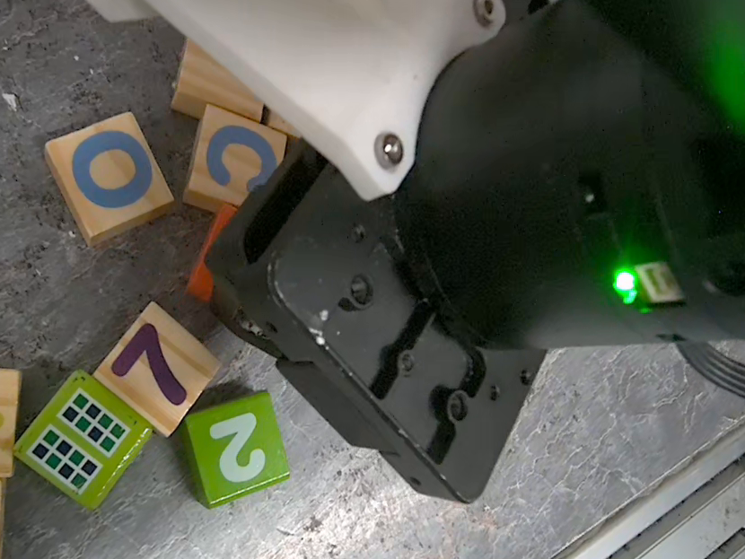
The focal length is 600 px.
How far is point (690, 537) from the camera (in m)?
0.285
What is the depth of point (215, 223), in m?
0.200
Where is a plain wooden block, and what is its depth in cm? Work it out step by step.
Pixel: (161, 365)
Endpoints: (121, 338), (195, 399)
Size in the image = sqrt((195 - 121)^2 + (399 - 338)^2) = 96 px
Real size ≈ 2.9 cm
Depth = focal length * real size / size in the image = 600 * 2.9 / 96 = 18.1 cm
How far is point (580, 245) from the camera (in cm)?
8.9
